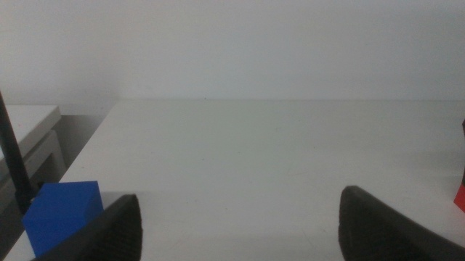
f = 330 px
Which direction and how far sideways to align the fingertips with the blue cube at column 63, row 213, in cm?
Best guess: 15.4 cm to the left.

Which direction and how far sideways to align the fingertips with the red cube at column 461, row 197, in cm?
Best guess: 25.6 cm to the right.

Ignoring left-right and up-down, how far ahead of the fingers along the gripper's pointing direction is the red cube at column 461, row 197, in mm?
About 221 mm, forward only.

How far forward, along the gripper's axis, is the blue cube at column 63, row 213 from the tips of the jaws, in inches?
5.9 in in the pointing direction.

